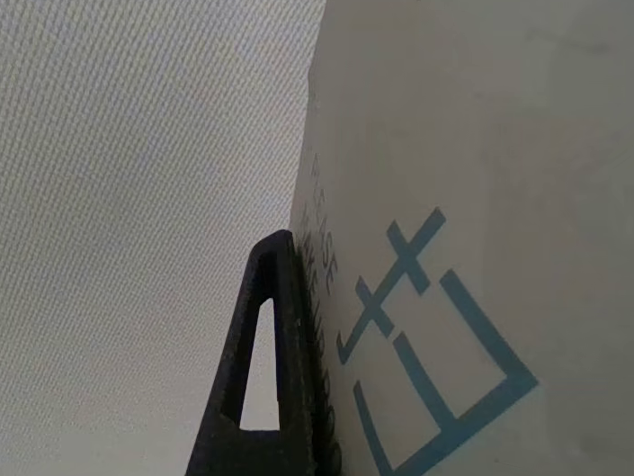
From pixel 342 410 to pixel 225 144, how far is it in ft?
0.307

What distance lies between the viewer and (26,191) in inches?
5.50

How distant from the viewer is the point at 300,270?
121 mm

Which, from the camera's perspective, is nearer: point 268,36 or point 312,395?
point 312,395

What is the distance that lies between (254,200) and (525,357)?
0.128 m

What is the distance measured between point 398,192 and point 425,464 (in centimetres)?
3.4

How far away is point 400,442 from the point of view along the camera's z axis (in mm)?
73

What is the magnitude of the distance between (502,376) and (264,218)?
0.131 meters

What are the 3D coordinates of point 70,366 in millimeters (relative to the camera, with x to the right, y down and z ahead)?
(-82, 43, 186)

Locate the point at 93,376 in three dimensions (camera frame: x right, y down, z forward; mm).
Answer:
(-78, 48, 194)

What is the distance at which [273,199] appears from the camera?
18.1 centimetres

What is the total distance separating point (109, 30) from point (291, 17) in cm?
4.4

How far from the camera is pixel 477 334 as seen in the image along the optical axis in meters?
0.063

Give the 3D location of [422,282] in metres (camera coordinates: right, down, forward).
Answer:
(0.012, 0.006, 0.071)

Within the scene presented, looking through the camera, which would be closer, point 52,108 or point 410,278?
point 410,278

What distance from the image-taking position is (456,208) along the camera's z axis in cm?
6.7

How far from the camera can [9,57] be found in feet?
0.398

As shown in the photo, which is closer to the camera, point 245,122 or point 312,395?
point 312,395

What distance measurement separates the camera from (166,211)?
0.165 metres

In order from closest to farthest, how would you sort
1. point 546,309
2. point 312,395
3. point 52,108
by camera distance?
point 546,309
point 312,395
point 52,108

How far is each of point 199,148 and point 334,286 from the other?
0.076m

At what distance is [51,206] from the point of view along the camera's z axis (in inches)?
5.75

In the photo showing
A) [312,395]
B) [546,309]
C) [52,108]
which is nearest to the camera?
[546,309]
